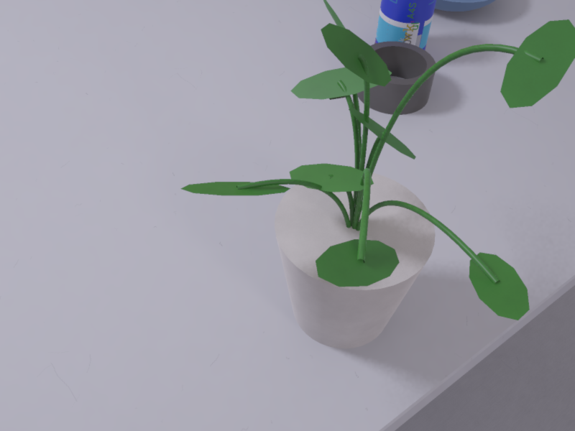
> I want to know how far point 366,223 is from the camera. Round it.
33 cm
> Point 333,263 — depth? Round it.
29 cm
> Report the point-to-point distance between point 231,373 and point 359,337. Round it.
12 cm
> I want to know how far point 357,401 is from point 366,223. Round it.
27 cm
